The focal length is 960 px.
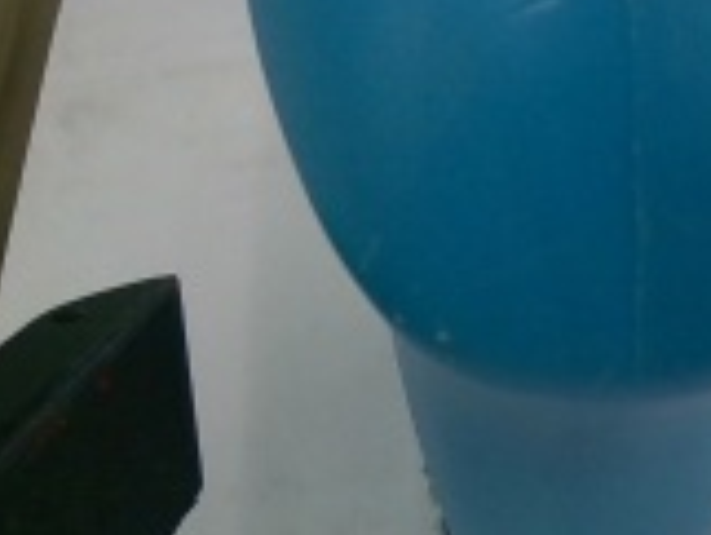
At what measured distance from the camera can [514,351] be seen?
6.3 centimetres

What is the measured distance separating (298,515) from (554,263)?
0.16 metres

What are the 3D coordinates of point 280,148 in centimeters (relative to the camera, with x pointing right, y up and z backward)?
(-1.8, 3.1, -25.9)

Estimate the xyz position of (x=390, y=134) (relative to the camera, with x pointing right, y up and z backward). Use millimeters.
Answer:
(2, 8, -61)

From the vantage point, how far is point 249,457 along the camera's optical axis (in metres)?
0.22

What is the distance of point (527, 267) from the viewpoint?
0.196ft

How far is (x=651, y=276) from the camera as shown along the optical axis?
0.06 meters

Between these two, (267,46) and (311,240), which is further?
(311,240)

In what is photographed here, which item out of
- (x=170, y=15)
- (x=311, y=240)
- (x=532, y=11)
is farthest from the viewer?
(x=170, y=15)

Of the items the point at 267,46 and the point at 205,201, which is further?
the point at 205,201

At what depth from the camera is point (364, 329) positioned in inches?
9.00

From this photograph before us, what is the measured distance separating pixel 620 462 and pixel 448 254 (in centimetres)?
3.4

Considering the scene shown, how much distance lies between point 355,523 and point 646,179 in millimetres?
162

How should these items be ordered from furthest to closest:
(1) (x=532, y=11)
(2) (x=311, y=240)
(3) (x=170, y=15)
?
(3) (x=170, y=15) → (2) (x=311, y=240) → (1) (x=532, y=11)

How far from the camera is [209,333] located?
0.772 feet

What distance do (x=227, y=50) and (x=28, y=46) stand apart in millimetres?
173

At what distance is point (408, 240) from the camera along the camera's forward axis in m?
0.06

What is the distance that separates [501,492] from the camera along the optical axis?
9.6cm

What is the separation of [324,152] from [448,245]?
0.01 metres

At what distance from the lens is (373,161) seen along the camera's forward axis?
6.2 cm

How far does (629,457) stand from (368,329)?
146 mm

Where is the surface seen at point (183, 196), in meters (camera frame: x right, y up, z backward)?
(-0.042, 0.018, -0.257)
